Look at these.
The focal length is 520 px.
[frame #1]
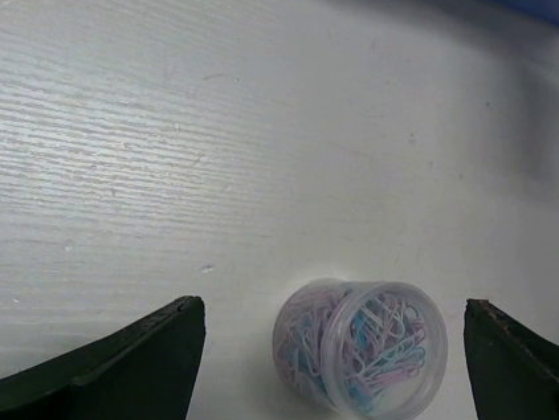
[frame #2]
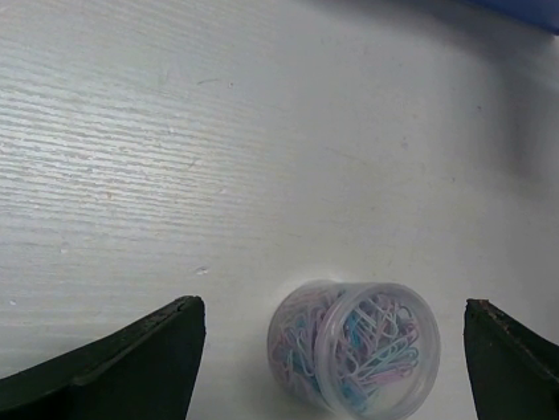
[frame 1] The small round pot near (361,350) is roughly 0.05 m across.
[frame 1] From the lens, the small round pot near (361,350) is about 0.21 m away.
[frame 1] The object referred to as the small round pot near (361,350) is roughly 0.08 m long.
